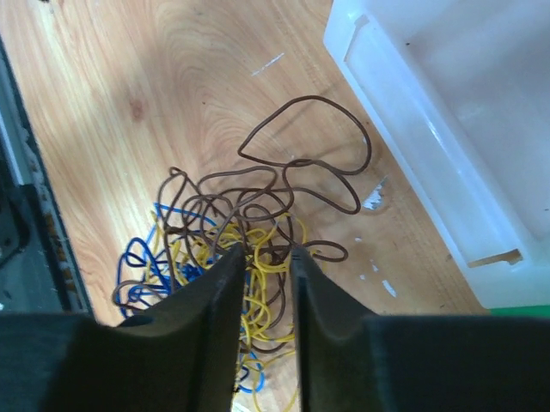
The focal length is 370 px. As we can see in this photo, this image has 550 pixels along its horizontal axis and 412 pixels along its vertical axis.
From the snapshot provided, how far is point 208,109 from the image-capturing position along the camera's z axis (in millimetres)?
223

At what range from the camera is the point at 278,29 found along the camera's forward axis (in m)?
0.198

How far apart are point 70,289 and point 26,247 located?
0.058 m

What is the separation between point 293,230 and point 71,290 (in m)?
0.225

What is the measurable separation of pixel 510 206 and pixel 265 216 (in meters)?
0.116

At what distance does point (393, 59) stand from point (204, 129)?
130 millimetres

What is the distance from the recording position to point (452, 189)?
12.0 cm

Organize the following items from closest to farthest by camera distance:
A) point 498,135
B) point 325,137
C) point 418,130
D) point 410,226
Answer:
point 418,130 → point 498,135 → point 410,226 → point 325,137

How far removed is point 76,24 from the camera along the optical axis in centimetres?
28.8

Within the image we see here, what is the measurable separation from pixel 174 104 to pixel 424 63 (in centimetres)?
15.1

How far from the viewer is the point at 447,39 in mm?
154

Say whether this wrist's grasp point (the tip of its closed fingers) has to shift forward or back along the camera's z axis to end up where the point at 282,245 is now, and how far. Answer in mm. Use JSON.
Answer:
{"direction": "forward", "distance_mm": 47}

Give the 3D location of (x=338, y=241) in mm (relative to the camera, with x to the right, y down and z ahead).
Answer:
(31, 18, 183)

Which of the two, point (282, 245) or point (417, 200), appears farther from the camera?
point (282, 245)

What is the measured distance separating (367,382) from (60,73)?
0.346 meters

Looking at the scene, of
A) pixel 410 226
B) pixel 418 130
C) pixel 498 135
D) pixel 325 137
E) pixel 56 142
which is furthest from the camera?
pixel 56 142

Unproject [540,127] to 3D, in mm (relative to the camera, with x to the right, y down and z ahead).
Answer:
(102, -30, 138)

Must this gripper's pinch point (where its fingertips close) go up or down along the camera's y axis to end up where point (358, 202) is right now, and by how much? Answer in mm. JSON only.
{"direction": "up", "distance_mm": 21}

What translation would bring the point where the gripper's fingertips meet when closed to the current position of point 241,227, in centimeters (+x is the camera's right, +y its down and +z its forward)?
(-1.6, -0.7, 5.6)

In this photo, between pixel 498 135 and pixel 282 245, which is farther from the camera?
pixel 282 245

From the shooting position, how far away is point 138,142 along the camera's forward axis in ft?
0.833

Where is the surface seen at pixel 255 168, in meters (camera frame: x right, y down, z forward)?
(-0.011, -0.021, 0.206)

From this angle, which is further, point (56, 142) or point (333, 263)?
point (56, 142)

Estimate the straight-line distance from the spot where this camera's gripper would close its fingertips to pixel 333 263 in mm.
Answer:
48

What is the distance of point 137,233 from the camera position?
256 millimetres

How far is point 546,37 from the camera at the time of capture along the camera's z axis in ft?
0.447

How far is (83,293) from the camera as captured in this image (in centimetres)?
30.7
